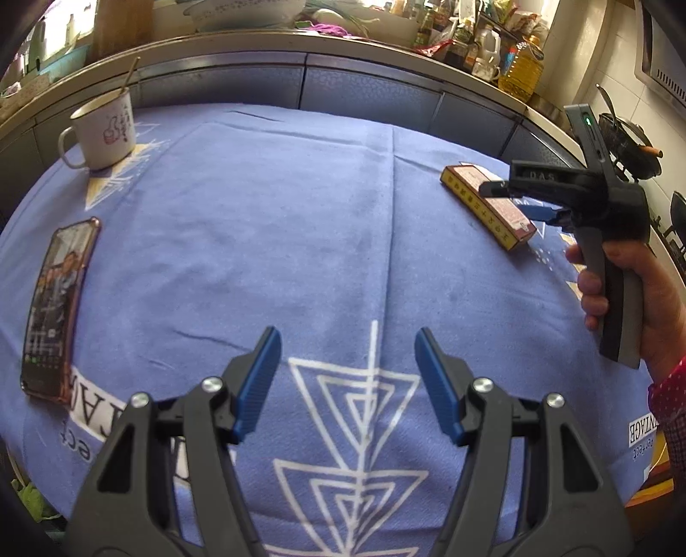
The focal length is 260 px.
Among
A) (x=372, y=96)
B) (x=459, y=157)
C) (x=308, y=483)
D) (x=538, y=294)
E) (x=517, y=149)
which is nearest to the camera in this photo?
(x=308, y=483)

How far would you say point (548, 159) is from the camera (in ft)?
2.075

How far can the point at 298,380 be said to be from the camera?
0.460 ft

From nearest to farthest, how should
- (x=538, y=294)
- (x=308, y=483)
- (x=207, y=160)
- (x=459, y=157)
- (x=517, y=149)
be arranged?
1. (x=308, y=483)
2. (x=538, y=294)
3. (x=207, y=160)
4. (x=459, y=157)
5. (x=517, y=149)

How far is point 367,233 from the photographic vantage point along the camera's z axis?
0.706 ft

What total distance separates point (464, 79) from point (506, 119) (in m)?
0.268

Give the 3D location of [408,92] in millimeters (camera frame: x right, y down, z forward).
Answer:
(159, -468, 566)

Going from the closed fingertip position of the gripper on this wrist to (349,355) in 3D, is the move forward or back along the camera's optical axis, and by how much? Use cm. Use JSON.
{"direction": "forward", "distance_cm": 2.4}

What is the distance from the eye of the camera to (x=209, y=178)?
224 mm

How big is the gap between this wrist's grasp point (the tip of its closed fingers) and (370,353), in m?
0.034

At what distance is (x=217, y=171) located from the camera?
0.759 ft

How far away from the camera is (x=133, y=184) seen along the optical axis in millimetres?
201

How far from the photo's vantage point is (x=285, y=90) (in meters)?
0.479

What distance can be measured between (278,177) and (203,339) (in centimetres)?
16.9

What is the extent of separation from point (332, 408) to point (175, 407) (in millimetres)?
91

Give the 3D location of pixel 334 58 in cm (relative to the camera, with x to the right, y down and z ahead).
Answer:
(-3.0, -47.6, 44.8)

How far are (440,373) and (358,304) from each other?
0.318ft

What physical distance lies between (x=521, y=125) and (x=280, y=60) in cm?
82.0

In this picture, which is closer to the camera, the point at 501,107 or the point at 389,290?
the point at 389,290

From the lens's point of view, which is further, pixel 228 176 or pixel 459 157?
pixel 459 157

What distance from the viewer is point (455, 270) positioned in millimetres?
214

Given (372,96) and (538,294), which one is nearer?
(538,294)

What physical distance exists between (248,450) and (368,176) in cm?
26.0

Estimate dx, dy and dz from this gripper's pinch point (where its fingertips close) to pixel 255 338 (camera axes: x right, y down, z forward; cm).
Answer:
(-5.5, 0.5, 1.8)

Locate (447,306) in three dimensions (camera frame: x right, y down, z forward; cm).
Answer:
(7.6, 2.7, 19.0)

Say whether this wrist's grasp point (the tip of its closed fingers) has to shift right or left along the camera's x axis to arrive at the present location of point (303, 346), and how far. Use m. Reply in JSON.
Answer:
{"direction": "left", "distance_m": 0.026}

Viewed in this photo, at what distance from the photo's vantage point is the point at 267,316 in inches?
6.26
